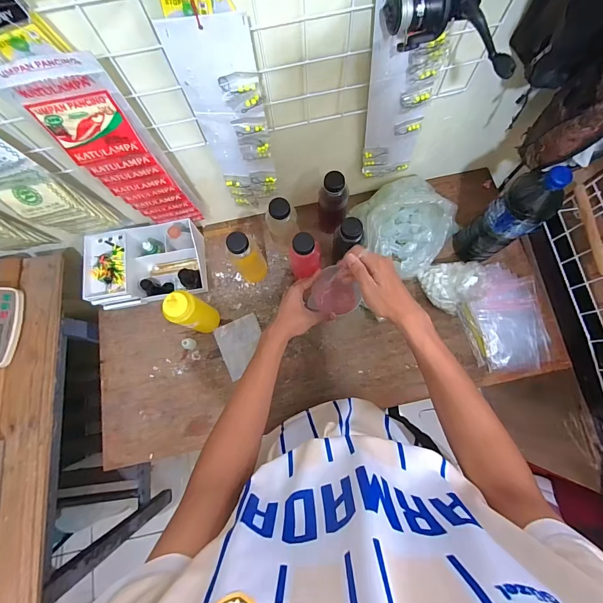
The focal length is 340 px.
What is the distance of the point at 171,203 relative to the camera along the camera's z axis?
0.636m

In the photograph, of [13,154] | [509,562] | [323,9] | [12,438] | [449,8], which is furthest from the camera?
[12,438]

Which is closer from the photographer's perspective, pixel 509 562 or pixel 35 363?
pixel 509 562

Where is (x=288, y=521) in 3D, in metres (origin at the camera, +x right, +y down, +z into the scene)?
(-0.012, 0.203, 0.337)

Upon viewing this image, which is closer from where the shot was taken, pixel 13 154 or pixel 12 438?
pixel 13 154

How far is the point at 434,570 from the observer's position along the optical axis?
0.264m

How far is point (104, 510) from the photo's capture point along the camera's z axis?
134.6 cm

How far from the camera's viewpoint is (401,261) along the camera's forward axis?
2.472 feet

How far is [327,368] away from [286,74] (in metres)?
0.551

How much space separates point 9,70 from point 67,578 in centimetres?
90.4

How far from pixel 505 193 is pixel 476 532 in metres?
0.483

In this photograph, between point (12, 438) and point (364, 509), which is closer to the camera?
point (364, 509)

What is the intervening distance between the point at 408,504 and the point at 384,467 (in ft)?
0.129

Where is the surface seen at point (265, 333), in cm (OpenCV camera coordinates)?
(-6.0, 5.1, 58.3)

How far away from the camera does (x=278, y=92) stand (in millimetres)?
479

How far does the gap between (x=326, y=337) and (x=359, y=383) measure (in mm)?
119

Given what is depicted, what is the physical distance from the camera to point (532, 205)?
530mm

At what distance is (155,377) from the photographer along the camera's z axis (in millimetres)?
752

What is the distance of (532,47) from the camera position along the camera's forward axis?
0.439m

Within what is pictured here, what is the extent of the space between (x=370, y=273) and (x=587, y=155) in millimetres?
373

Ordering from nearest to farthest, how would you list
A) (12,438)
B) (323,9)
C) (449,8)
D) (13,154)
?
(449,8) → (323,9) → (13,154) → (12,438)

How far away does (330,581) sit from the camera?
25.6 centimetres

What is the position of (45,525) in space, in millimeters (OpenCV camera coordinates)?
(-458, 397, 652)
